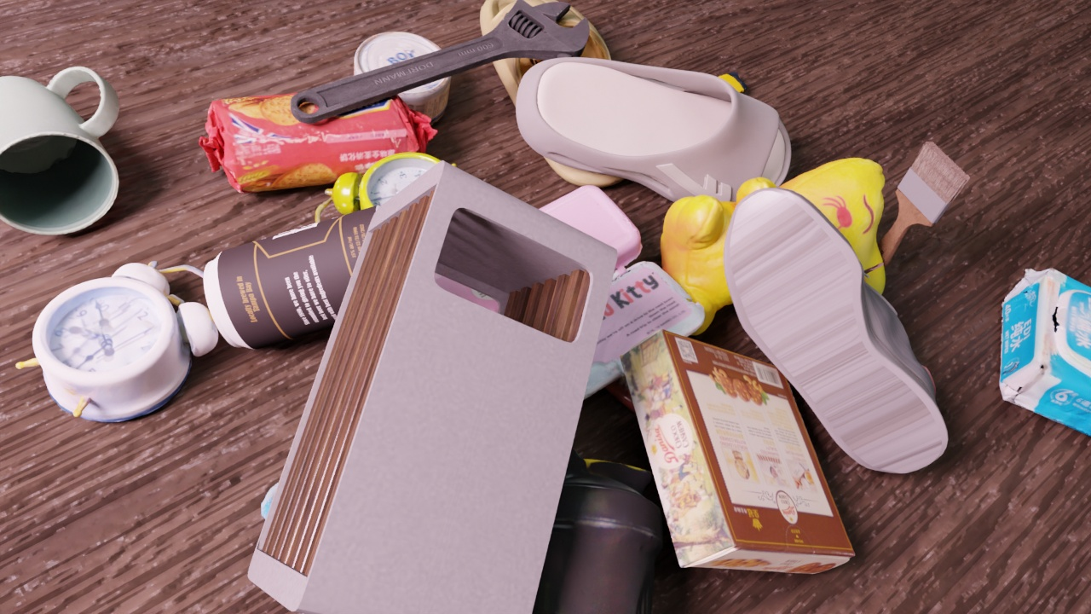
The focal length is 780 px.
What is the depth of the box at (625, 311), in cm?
57.2
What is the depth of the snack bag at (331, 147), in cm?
62.4
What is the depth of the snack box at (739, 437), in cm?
51.7
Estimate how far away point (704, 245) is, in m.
0.593
